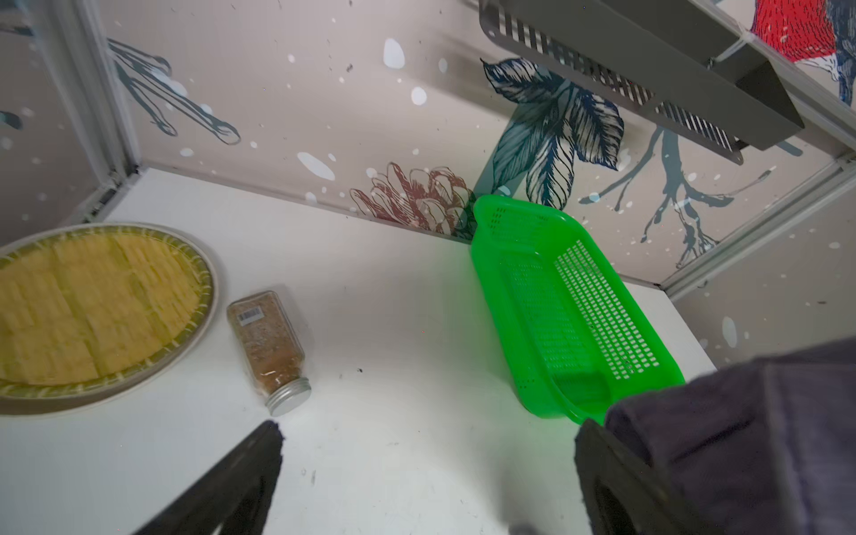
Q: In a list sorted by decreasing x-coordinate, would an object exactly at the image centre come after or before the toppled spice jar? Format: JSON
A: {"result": "before"}
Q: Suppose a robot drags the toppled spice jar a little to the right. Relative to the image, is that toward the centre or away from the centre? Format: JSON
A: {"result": "toward the centre"}
